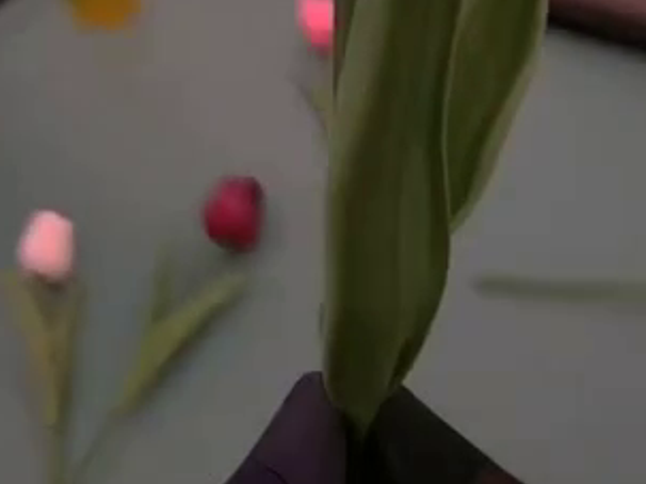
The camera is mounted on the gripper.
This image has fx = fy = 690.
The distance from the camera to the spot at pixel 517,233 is 15.1 in.
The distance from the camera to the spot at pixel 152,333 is 14.7 in.
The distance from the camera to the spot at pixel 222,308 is 15.3 in.
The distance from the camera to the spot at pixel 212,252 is 16.4 in.
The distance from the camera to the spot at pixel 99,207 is 18.1 in.
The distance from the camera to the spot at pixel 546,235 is 14.9 in.
